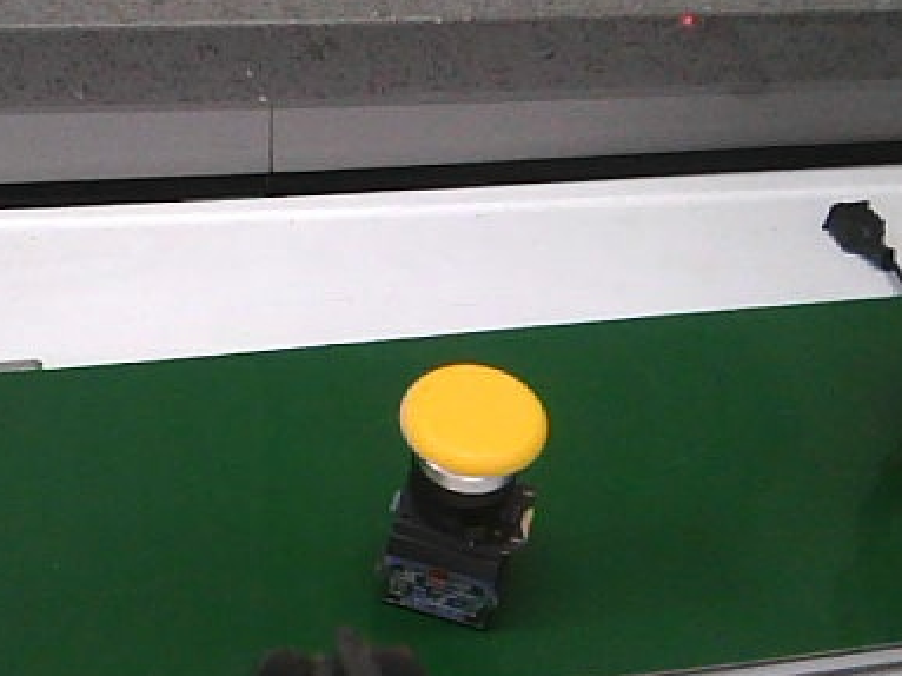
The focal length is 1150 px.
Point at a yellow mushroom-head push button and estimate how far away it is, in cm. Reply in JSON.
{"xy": [474, 425], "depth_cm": 29.5}
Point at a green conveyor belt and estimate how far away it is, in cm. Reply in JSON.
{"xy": [45, 561], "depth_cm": 35.3}
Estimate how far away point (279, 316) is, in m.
0.531
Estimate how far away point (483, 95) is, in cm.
55.9
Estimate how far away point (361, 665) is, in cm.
11.1
